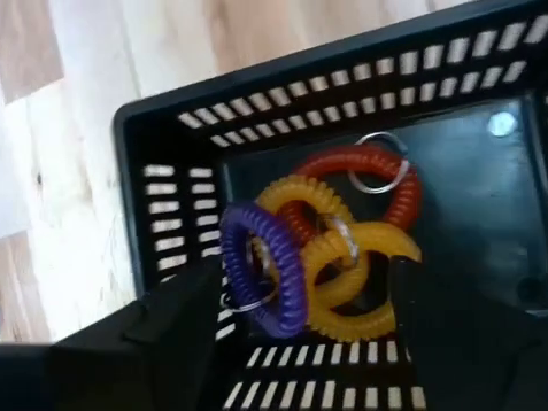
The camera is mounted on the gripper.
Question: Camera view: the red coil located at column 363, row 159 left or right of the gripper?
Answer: Right

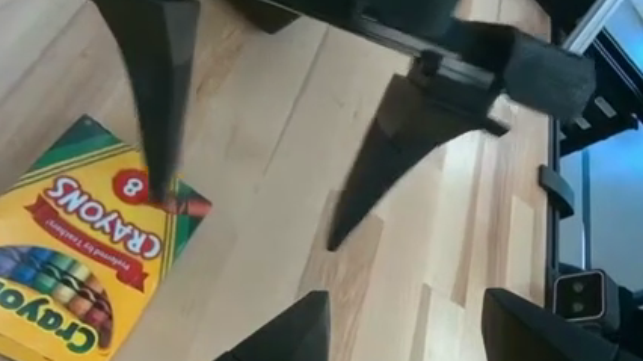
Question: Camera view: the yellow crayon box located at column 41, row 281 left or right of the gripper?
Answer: Left

